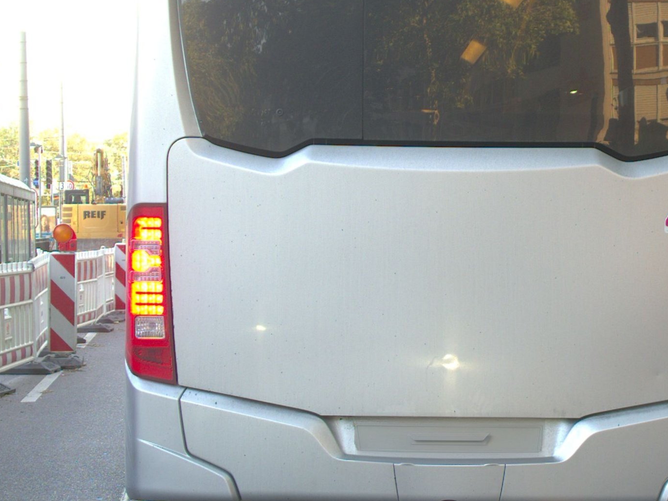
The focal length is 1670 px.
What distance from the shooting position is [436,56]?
6.28 metres

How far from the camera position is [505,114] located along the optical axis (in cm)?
626

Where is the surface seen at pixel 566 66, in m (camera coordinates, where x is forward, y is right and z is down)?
(6.26, 0.88, -0.69)

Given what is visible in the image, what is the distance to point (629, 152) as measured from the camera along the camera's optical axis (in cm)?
624

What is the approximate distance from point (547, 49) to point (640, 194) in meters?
0.64

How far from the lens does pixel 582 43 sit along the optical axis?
6232 millimetres

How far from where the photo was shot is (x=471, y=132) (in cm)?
626

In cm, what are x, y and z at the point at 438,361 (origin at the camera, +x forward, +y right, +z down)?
(630, 40, 42)

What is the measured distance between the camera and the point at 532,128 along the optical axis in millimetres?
6283

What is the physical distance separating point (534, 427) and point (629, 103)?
1.26 m

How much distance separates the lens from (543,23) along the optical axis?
6.26 meters

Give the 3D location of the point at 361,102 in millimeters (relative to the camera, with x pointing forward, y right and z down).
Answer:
(6270, 102, -553)

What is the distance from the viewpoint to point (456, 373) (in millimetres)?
6238

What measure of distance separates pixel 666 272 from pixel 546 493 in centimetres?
94

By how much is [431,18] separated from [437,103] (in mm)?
319

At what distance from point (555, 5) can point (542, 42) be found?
0.49 feet

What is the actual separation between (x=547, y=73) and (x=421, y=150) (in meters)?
0.55

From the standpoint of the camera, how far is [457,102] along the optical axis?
246 inches
